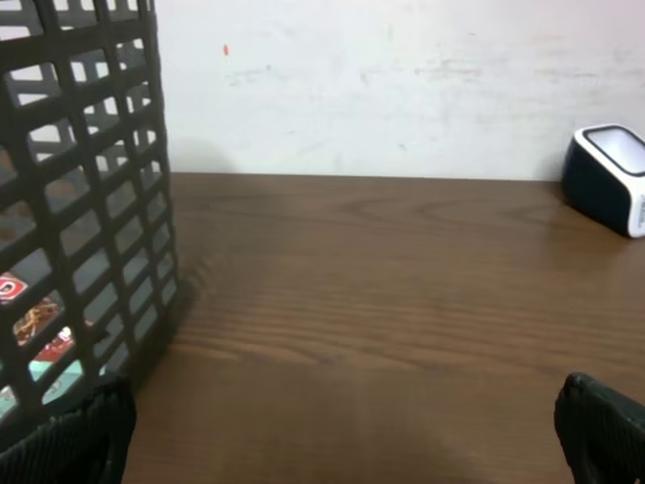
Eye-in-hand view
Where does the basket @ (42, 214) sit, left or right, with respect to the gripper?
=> For the basket @ (42, 214), it's left.
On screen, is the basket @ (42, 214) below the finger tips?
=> No.
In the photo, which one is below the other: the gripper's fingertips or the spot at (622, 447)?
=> The spot at (622, 447) appears below the gripper's fingertips in the photo.
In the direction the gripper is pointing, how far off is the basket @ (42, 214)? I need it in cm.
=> Approximately 10 cm.
